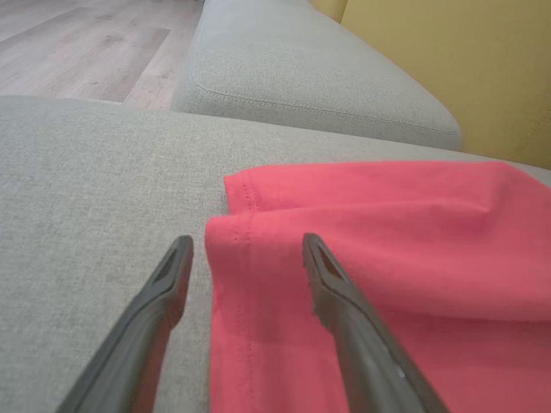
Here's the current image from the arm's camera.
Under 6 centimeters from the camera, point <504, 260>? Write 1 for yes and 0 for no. 0
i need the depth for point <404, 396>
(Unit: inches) 2.2 inches
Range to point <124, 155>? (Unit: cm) 20.7 centimeters
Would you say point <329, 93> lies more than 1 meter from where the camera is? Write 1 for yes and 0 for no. 0
